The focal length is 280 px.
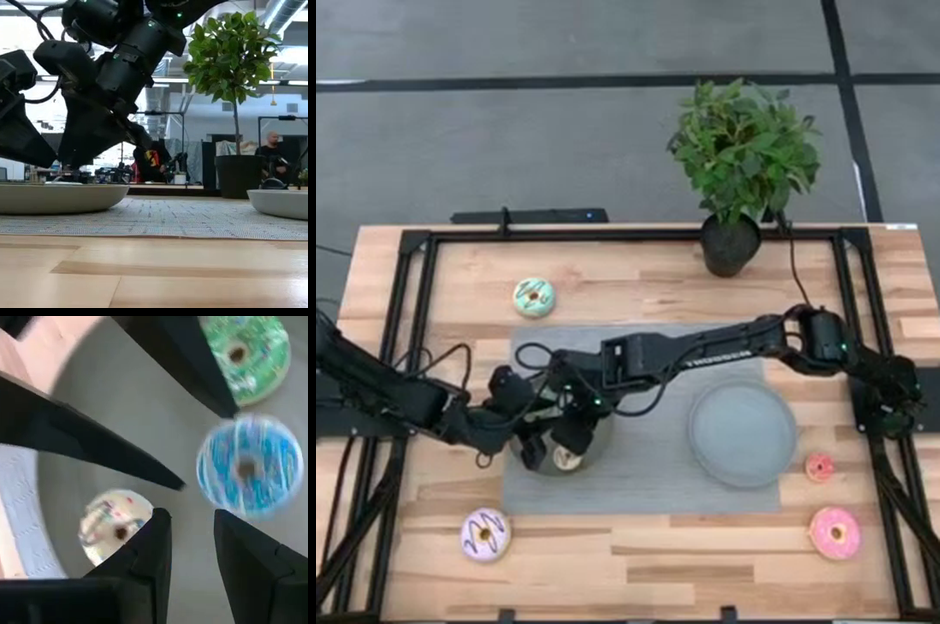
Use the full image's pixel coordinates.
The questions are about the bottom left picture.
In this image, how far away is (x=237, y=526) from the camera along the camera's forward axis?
0.282 ft

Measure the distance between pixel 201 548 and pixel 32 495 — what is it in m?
0.13

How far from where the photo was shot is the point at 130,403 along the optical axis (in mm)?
171

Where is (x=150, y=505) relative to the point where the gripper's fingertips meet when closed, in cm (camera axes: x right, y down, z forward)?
(-1.7, 0.1, 4.6)

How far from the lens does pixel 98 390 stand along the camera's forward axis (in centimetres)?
17.5

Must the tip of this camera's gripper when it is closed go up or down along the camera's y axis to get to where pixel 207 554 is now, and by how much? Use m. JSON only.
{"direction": "down", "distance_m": 0.027}

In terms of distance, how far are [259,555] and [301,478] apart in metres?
0.08

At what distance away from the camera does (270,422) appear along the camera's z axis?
0.13 meters

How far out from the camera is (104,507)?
0.520ft

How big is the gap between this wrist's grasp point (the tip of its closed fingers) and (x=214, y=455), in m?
0.04

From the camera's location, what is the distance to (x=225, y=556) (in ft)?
0.29

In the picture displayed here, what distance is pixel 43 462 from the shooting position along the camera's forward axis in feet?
0.57

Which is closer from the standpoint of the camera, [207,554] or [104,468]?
[207,554]

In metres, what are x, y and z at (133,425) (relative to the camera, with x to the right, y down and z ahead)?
(-0.012, -0.027, 0.170)

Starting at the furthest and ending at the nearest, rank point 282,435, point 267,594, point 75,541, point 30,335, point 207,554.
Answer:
point 30,335, point 75,541, point 207,554, point 282,435, point 267,594

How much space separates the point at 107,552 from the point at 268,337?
0.451 ft

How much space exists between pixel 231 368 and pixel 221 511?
0.239ft

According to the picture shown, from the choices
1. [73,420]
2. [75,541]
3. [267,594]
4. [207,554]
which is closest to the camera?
[267,594]

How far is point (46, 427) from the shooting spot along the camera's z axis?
0.08m

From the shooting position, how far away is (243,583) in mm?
74

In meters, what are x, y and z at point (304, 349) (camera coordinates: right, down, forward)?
(0.073, -0.058, 0.130)

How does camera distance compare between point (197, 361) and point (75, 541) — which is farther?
point (75, 541)

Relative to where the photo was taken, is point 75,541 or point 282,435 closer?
point 282,435

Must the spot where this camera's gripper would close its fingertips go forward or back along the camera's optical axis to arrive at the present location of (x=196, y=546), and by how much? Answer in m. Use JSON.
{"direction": "forward", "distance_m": 0.044}

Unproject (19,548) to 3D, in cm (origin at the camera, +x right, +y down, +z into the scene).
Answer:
(-10.2, 5.9, 21.3)

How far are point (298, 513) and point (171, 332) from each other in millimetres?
103
